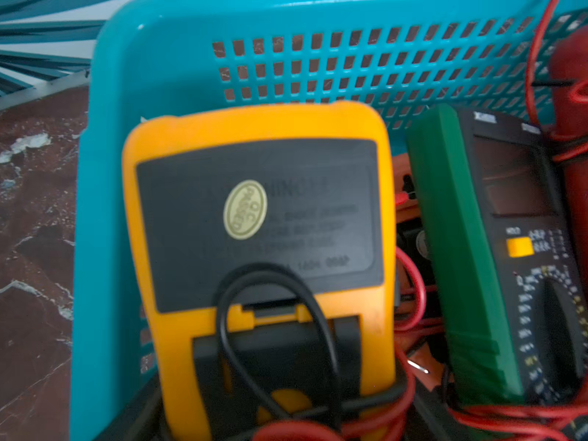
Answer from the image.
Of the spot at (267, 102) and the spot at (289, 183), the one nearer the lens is the spot at (289, 183).
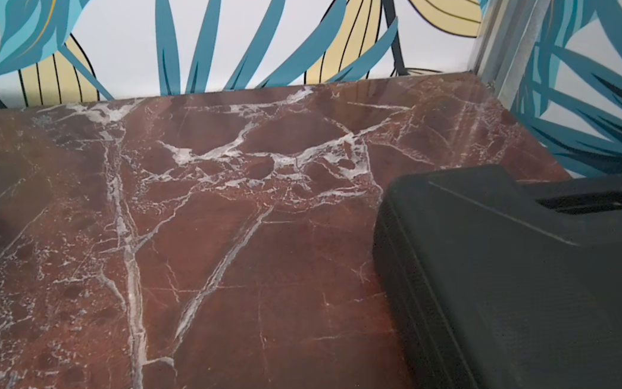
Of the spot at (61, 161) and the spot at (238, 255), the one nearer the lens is the spot at (238, 255).
